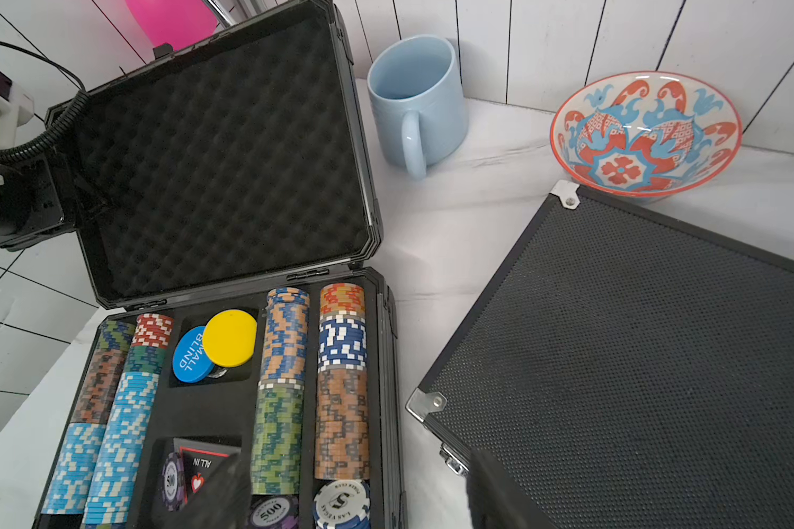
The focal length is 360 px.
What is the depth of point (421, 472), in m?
0.281
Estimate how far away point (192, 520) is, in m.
0.067
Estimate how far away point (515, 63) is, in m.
0.374
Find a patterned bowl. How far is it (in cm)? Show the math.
Position in the image: (646, 134)
Opposite edges: (645, 72), (645, 197)
Size in pixels = 197 − 72 = 125 px
Real size ≈ 9.9 cm
Depth = focal length × real size / size in pixels = 360 × 9.9 / 125 = 28.5 cm
